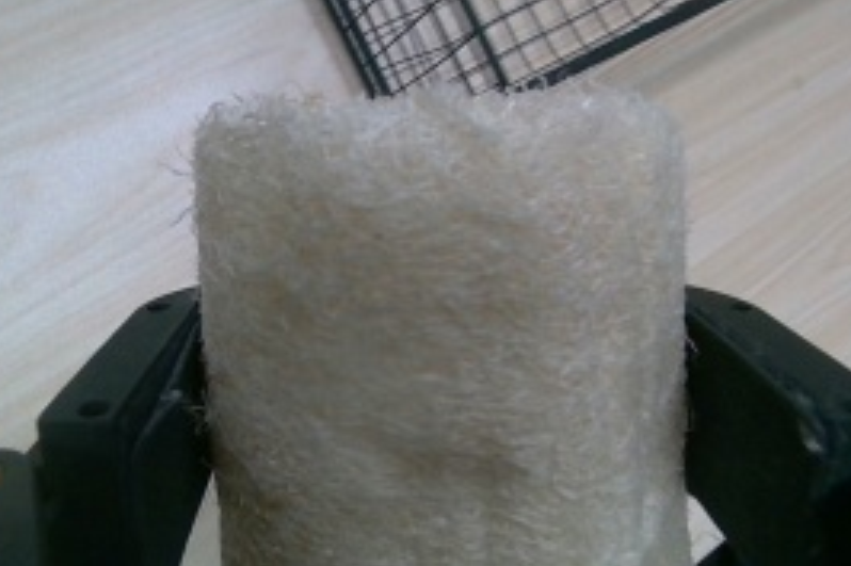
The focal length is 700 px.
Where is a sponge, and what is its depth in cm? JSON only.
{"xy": [443, 231], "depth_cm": 6.8}
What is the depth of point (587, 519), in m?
0.073
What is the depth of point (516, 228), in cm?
6.8
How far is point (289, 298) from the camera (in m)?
0.073
